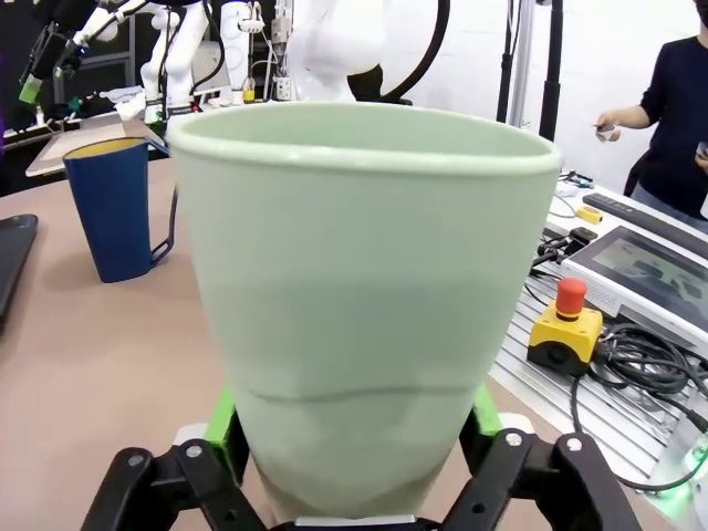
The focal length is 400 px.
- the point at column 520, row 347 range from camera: 48 cm.
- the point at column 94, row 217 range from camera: 28 cm.
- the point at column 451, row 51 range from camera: 239 cm.
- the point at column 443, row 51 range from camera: 245 cm.
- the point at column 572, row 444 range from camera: 9 cm.
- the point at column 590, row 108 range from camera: 176 cm.
